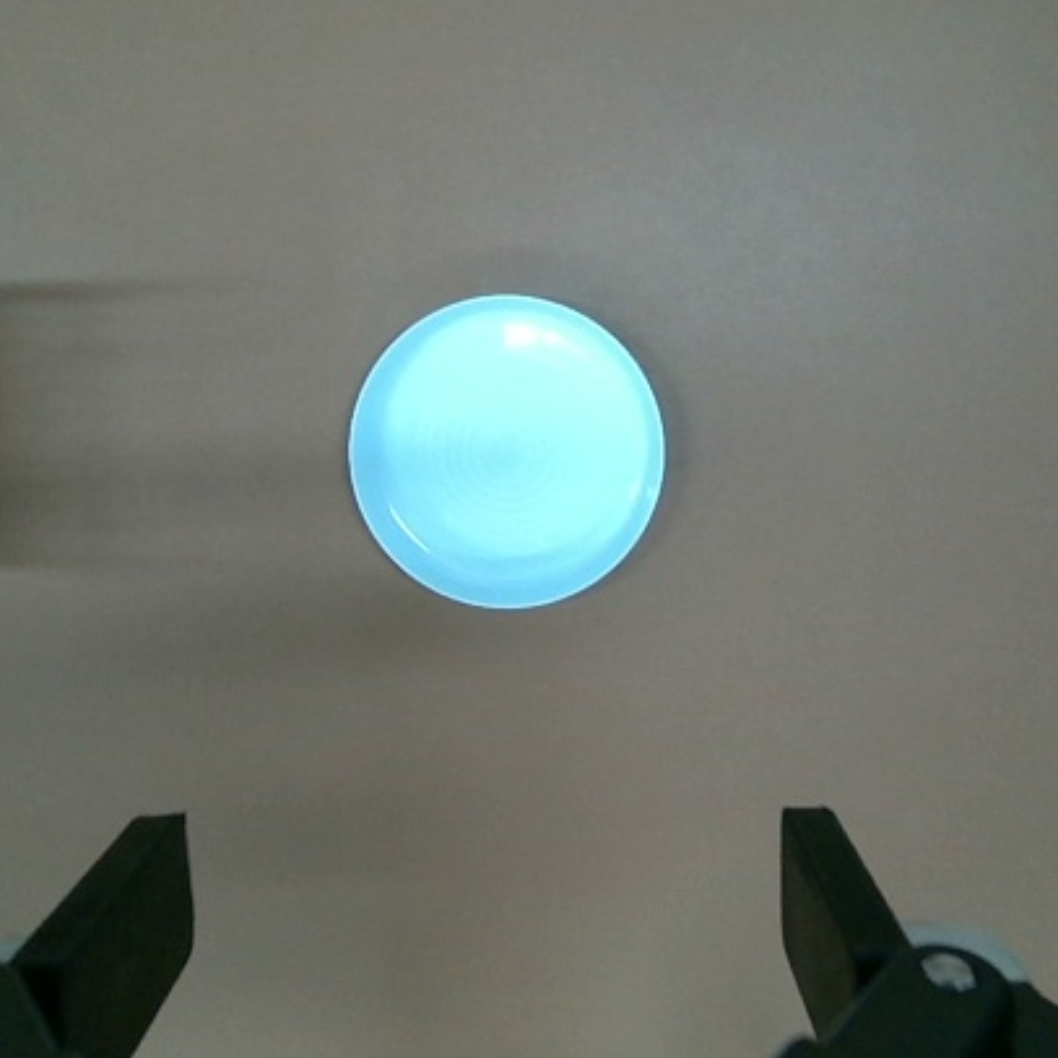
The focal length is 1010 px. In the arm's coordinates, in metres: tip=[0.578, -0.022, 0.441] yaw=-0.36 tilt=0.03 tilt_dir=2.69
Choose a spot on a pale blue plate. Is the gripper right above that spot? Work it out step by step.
Pale blue plate: pixel (508, 458)
Going straight down, the gripper lands at: (547, 480)
Gap right in the picture ≈ -0.024 m
Gap up in the picture ≈ 0.013 m
Picture right, in the arm's axes = (cos(yaw), sin(yaw)) = (cos(-0.36), sin(-0.36)) = (0.936, -0.352)
Picture up, in the arm's axes = (-sin(yaw), cos(yaw)) = (0.352, 0.936)
Move = gap right × picture right + gap up × picture up = -0.024 × (0.936, -0.352) + 0.013 × (0.352, 0.936) = (-0.018, 0.021) m
Goal = tip + move = (0.578, -0.022) + (-0.018, 0.021) = (0.560, -0.001) m
Distance to move = √((-0.018)² + 0.021²) = 0.028 m
Lined up (within 0.02 m)? 0.028 ≥ 0.02, so no
